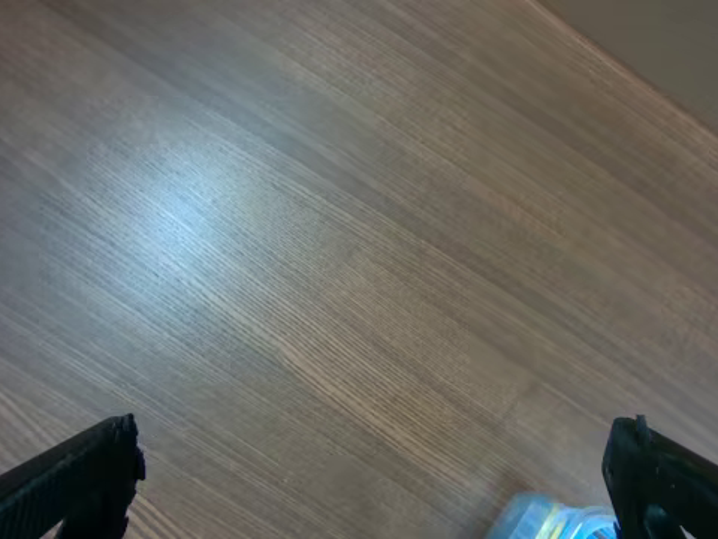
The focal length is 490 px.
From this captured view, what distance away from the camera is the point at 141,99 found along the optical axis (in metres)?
0.381

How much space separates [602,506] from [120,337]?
0.367m

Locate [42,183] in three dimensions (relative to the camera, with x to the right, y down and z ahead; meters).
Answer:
(-0.230, -0.063, 0.359)

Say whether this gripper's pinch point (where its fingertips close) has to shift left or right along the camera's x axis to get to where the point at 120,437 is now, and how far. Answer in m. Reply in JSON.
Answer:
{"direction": "left", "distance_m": 0.047}

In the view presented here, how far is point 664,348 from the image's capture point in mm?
380

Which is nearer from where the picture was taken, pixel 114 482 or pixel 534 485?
pixel 114 482

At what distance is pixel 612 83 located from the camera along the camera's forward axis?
1.409ft

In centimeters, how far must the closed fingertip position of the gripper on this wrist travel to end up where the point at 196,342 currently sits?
27.6

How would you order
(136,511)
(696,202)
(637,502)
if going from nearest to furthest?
1. (637,502)
2. (136,511)
3. (696,202)

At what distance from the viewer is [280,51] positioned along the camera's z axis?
40.4 centimetres

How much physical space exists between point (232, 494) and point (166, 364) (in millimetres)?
99

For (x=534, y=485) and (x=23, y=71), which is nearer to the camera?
(x=534, y=485)

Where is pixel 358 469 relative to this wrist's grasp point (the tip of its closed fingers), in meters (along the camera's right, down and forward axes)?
(-0.003, 0.105, 0.242)

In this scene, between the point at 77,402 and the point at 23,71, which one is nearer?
the point at 77,402

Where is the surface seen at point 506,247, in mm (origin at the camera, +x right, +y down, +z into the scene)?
(118, -17, 385)

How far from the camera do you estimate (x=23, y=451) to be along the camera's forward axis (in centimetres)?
31.9

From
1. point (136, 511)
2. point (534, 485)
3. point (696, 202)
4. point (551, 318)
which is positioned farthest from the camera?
point (696, 202)

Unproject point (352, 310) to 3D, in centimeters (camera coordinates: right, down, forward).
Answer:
(-0.5, 3.0, 36.2)

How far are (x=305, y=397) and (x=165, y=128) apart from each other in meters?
0.231

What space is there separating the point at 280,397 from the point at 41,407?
0.156m

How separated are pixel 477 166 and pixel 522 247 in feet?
0.249

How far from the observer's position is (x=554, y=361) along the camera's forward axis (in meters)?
0.368

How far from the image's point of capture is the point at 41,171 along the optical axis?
0.361 metres

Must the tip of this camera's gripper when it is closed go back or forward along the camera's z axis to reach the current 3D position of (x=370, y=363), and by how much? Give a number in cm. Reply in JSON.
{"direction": "forward", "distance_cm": 25.9}

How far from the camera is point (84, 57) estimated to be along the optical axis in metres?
0.384

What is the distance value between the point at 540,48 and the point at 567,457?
347 mm

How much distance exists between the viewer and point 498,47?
0.425m
